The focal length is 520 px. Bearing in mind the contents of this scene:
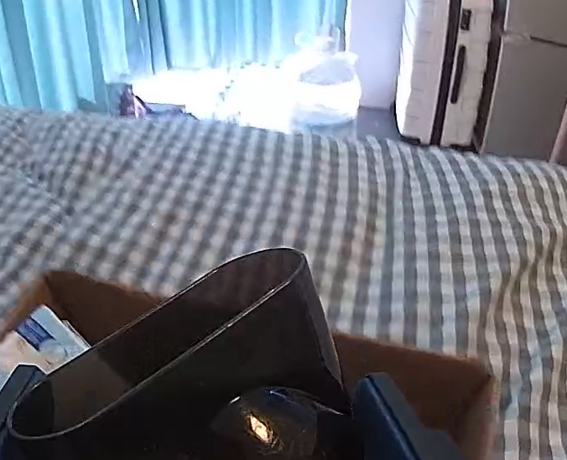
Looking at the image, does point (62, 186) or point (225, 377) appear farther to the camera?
point (62, 186)

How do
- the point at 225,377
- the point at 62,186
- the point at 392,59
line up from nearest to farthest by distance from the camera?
1. the point at 225,377
2. the point at 62,186
3. the point at 392,59

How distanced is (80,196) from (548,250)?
1.394ft

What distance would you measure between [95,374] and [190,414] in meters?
0.04

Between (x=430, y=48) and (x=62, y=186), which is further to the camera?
(x=430, y=48)

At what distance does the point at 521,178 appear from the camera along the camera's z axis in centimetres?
45.2

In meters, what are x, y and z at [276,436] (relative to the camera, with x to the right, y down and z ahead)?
(-0.001, 0.041, 0.098)

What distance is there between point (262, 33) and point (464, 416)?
2187 mm

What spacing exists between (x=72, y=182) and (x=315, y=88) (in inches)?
46.48

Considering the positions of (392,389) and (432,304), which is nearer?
(392,389)

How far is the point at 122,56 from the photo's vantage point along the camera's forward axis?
1961 mm

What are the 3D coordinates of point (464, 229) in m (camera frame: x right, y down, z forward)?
(0.147, -0.001, 0.403)

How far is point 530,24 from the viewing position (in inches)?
60.30

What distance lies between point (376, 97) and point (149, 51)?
1.02 m

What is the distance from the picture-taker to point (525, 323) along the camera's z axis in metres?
0.34

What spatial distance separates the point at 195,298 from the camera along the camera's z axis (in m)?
0.12

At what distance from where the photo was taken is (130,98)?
6.429 feet

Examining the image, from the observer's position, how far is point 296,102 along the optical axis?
1555 mm

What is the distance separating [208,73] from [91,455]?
2.30m

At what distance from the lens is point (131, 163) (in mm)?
486

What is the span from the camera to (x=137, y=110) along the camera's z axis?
1954 millimetres

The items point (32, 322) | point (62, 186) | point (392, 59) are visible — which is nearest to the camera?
point (32, 322)

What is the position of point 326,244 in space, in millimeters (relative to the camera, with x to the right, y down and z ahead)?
(34, 11, 406)
